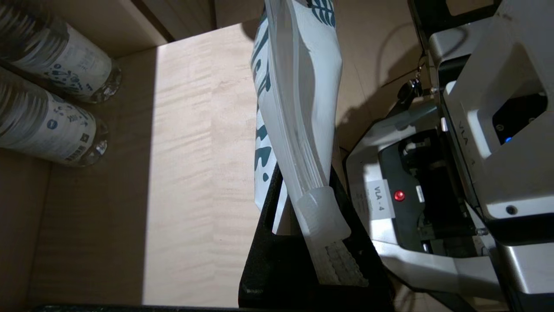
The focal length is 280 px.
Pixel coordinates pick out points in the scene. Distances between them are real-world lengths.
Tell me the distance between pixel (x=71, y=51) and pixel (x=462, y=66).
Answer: 49.8 cm
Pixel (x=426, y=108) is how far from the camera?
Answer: 76.9 cm
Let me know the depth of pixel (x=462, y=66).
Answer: 40.4 cm
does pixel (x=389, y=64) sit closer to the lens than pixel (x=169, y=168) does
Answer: no
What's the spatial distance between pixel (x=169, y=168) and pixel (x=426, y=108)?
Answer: 71.6 cm
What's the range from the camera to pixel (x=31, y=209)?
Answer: 32.8 cm
